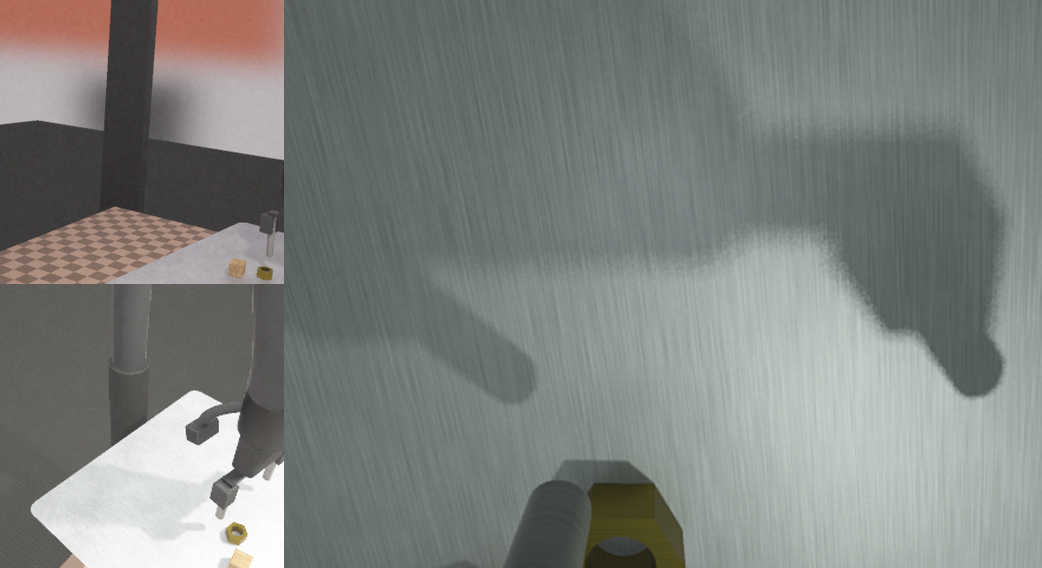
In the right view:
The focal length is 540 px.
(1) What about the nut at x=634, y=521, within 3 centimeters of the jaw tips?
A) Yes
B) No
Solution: B)
